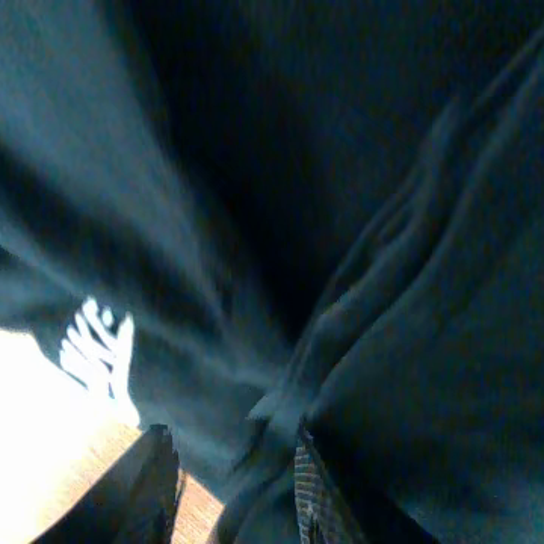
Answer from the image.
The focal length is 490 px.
Need the vertical delta between the gripper's pointing axis and the dark garment at [411, 171] in end-effector coordinates. Spell it out.
five centimetres up
Is the dark garment at [411, 171] leftward or rightward of the gripper?
right
The dark garment at [411, 171] — depth? Spell it out.
eight centimetres
